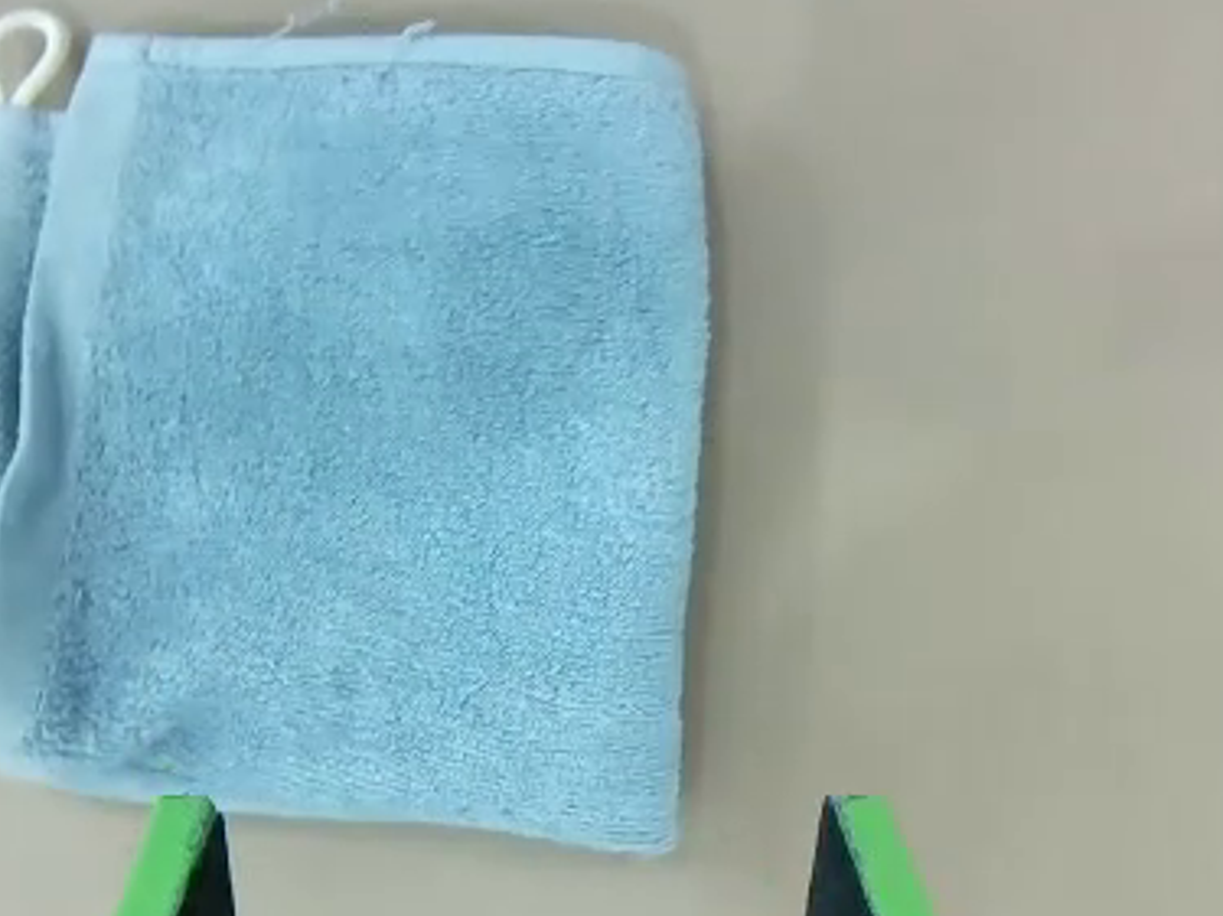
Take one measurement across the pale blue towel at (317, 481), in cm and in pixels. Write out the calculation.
Actual size ~ 18.7 cm
Edge pixels: (297, 812), (345, 41)
Size in pixels = sqrt((345 - 297)**2 + (812 - 41)**2) = 772 px
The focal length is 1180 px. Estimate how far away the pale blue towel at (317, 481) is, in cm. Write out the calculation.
Distance = focal length * actual size / size in pixels = 1180 * 18.7 / 772 = 28.6 cm
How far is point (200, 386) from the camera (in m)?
0.279
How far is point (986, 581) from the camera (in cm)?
24.9
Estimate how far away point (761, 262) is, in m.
0.249
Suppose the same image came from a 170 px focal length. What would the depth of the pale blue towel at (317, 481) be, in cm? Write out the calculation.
Distance = focal length * actual size / size in pixels = 170 * 18.7 / 772 = 4.1 cm
